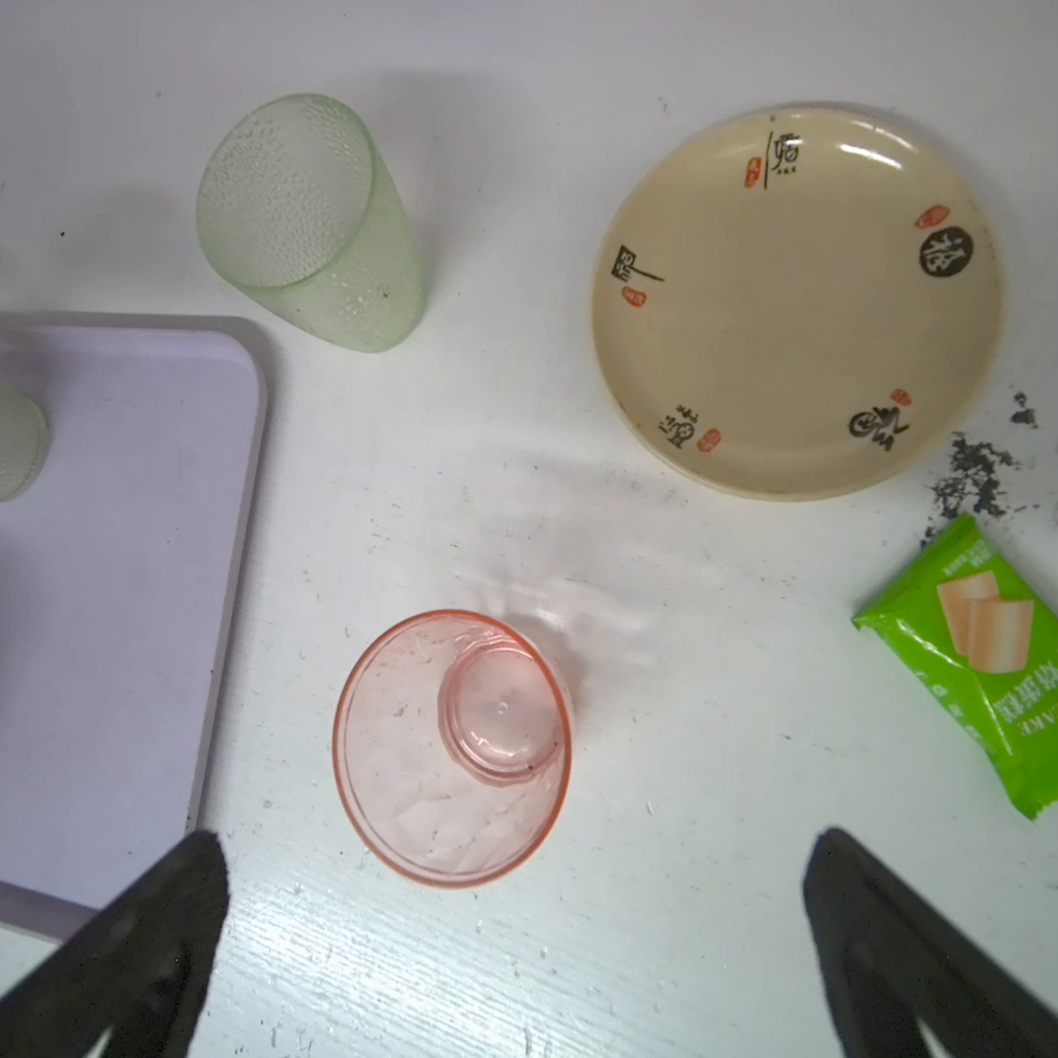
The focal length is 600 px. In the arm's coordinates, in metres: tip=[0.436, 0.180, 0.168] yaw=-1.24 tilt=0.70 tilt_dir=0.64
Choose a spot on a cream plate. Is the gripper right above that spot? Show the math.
Cream plate: at (797, 302)
Spot straight below the gripper: (604, 728)
Error right in the picture ≈ 0.085 m
Error up in the picture ≈ 0.160 m
Picture right, in the arm's axes = (cos(yaw), sin(yaw)) = (cos(-1.24), sin(-1.24)) = (0.325, -0.946)
Picture up, in the arm's axes = (-sin(yaw), cos(yaw)) = (0.946, 0.325)
Move = error right * picture right + error up * picture up = 0.085 * (0.325, -0.946) + 0.160 * (0.946, 0.325) = (0.179, -0.028) m
New position = tip + move = (0.436, 0.180) + (0.179, -0.028) = (0.615, 0.152) m
Length of the move = sqrt(0.179^2 + (-0.028)^2) = 0.181 m
Lined up (within 0.02 m)? 0.181 >= 0.02, so no
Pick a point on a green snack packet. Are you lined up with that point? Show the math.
Green snack packet: at (1002, 668)
Spot straight below the gripper: (604, 728)
Error right in the picture ≈ 0.135 m
Error up in the picture ≈ 0.023 m
Picture right, in the arm's axes = (cos(yaw), sin(yaw)) = (cos(-1.24), sin(-1.24)) = (0.325, -0.946)
Picture up, in the arm's axes = (-sin(yaw), cos(yaw)) = (0.946, 0.325)
Move = error right * picture right + error up * picture up = 0.135 * (0.325, -0.946) + 0.023 * (0.946, 0.325) = (0.066, -0.120) m
New position = tip + move = (0.436, 0.180) + (0.066, -0.120) = (0.502, 0.060) m
Length of the move = sqrt(0.066^2 + (-0.120)^2) = 0.137 m
Lined up (within 0.02 m)? 0.137 >= 0.02, so no
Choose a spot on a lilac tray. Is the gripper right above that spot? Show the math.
Lilac tray: at (114, 549)
Spot straight below the gripper: (604, 728)
Error right in the picture ≈ -0.243 m
Error up in the picture ≈ 0.075 m
Picture right, in the arm's axes = (cos(yaw), sin(yaw)) = (cos(-1.24), sin(-1.24)) = (0.325, -0.946)
Picture up, in the arm's axes = (-sin(yaw), cos(yaw)) = (0.946, 0.325)
Move = error right * picture right + error up * picture up = -0.243 * (0.325, -0.946) + 0.075 * (0.946, 0.325) = (-0.008, 0.254) m
New position = tip + move = (0.436, 0.180) + (-0.008, 0.254) = (0.428, 0.434) m
Length of the move = sqrt((-0.008)^2 + 0.254^2) = 0.254 m
Lined up (within 0.02 m)? 0.254 >= 0.02, so no
